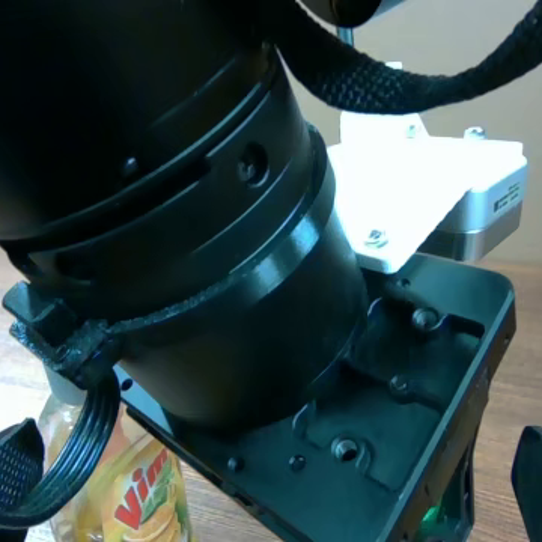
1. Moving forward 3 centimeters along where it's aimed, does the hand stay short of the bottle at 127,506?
Yes.
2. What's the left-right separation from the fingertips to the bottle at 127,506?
Left 6.2 centimeters.
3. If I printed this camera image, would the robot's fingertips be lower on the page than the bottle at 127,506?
No.
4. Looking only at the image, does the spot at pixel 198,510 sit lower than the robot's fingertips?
Yes.
